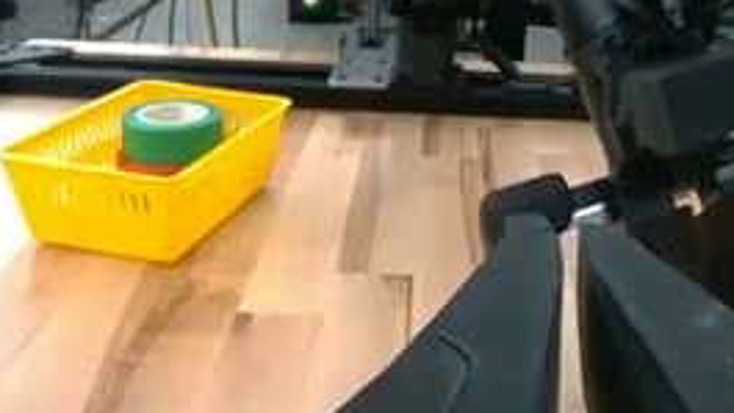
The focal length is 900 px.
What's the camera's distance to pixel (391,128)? Approximately 65.2cm
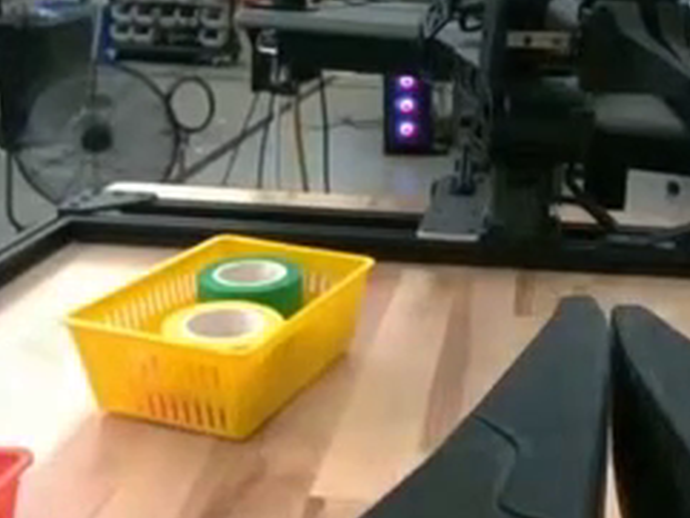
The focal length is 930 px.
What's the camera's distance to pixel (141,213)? Approximately 84.6cm
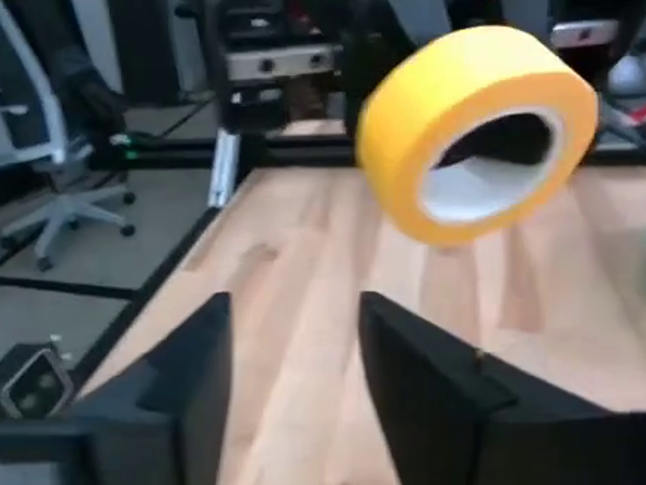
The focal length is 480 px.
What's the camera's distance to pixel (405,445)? Approximately 8.5cm
